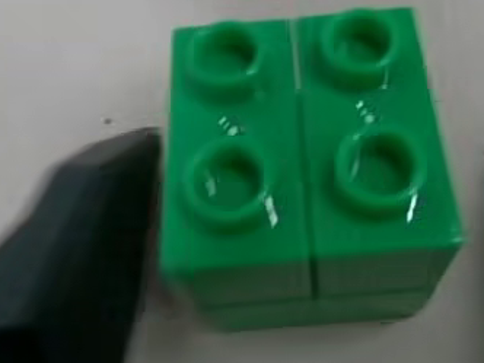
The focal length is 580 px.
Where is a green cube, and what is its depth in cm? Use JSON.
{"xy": [233, 217], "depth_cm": 6.7}
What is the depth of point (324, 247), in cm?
6.8
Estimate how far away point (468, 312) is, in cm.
8.7
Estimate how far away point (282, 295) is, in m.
0.077
